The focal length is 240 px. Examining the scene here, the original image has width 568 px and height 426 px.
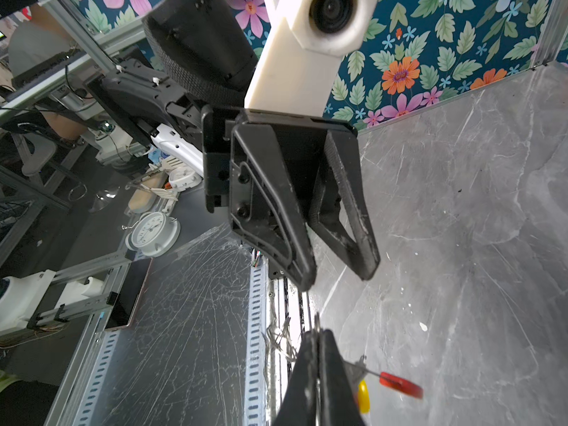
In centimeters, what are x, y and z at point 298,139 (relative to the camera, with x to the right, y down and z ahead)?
(1.0, -4.2, 14.4)

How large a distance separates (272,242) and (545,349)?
428 mm

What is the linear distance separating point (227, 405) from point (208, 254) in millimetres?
305

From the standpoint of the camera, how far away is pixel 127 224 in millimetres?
845

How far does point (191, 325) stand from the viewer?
551 millimetres

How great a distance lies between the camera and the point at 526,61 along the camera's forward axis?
0.568m

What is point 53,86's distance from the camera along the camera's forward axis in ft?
2.189

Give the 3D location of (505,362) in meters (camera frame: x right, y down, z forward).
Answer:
(0.309, 0.197, 0.300)

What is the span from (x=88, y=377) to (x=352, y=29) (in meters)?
0.778

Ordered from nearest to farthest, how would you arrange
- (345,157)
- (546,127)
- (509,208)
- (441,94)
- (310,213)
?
1. (345,157)
2. (310,213)
3. (509,208)
4. (546,127)
5. (441,94)

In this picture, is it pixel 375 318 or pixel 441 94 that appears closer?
pixel 375 318

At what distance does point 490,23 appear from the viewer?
1.681 feet

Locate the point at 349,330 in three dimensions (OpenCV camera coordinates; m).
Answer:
(0.116, 0.192, 0.411)

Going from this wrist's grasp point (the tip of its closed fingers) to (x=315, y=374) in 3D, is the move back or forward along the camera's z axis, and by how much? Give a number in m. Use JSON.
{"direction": "back", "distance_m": 0.023}

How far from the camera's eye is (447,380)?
12.62 inches

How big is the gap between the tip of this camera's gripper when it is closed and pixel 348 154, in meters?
0.093

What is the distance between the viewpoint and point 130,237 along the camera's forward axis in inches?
28.17

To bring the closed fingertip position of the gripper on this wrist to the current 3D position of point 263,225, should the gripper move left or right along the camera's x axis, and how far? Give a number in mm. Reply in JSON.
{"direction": "left", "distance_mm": 23}

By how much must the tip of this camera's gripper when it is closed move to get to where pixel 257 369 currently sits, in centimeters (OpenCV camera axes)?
(-5.5, 21.1, 34.8)

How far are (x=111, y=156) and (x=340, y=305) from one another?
121.1 centimetres

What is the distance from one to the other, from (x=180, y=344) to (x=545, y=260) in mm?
683

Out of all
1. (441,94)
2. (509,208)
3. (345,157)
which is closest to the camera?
(345,157)

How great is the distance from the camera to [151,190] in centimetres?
82.5

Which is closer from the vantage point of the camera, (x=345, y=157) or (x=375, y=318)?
(x=345, y=157)

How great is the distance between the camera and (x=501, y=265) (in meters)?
0.355

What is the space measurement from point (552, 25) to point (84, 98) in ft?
3.989

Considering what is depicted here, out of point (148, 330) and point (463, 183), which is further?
point (148, 330)
